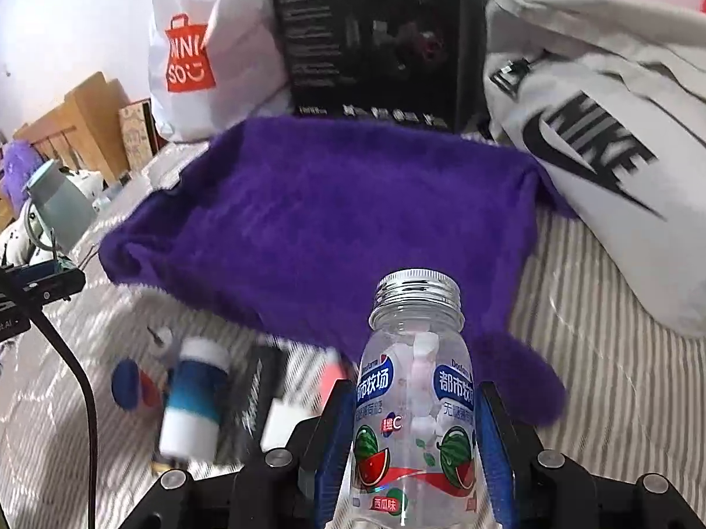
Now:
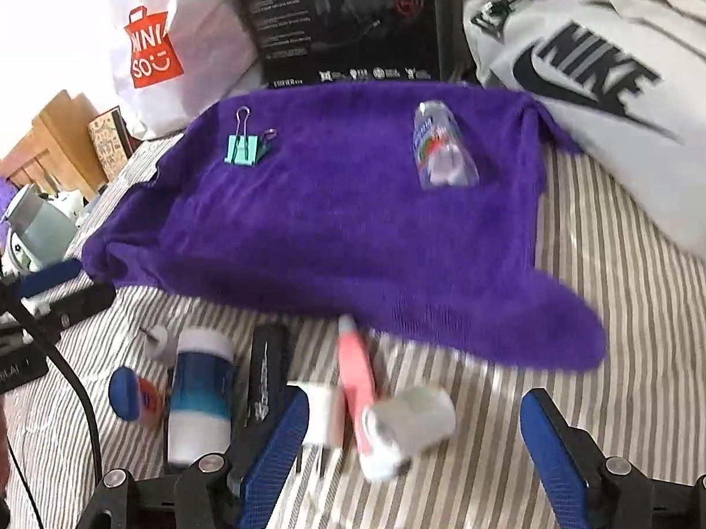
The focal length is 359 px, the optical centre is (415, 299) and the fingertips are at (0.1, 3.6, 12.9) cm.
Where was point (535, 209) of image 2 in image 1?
[521, 268]
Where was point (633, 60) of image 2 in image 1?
[632, 137]
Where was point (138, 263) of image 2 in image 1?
[151, 265]
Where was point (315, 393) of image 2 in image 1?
[297, 414]
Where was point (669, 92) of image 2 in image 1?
[660, 172]
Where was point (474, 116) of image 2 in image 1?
[479, 171]
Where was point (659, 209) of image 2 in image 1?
[639, 281]
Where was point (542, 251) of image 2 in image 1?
[520, 309]
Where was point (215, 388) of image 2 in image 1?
[210, 395]
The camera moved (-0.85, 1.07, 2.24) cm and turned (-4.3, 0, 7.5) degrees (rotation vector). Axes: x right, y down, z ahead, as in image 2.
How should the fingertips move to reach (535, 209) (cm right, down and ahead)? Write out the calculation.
Same point in image 1: (521, 268)
Lens distortion: too large to triangulate
Depth by eye ≈ 18.7 cm
Right of the camera ≈ 6.6 cm
Down from the camera ≈ -5.0 cm
From the fingertips = (right, down, depth) − fingertips = (6.6, -5.0, 18.7) − (0.1, 3.6, 12.9) = (6.5, -8.6, 5.8) cm
Between the fingers? no
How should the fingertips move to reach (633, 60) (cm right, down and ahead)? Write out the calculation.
Same point in image 1: (632, 137)
Lens distortion: too large to triangulate
Depth by eye ≈ 15.4 cm
Right of the camera ≈ 13.5 cm
Down from the camera ≈ -14.8 cm
From the fingertips = (right, down, depth) − fingertips = (13.5, -14.8, 15.4) − (0.1, 3.6, 12.9) = (13.4, -18.4, 2.5) cm
Between the fingers? no
